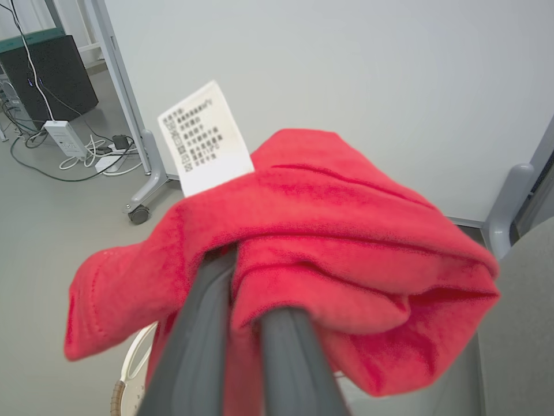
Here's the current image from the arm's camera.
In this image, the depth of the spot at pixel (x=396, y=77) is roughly 57.8 cm.
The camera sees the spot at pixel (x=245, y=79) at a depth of 66.6 cm.
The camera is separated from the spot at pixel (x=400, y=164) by 68.8 cm.
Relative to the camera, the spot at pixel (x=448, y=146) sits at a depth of 63.2 cm.
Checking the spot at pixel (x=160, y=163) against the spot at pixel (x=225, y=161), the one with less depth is the spot at pixel (x=225, y=161).
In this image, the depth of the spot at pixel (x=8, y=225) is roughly 88.2 cm.
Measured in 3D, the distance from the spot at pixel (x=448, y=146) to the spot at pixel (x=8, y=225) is 135.8 cm.
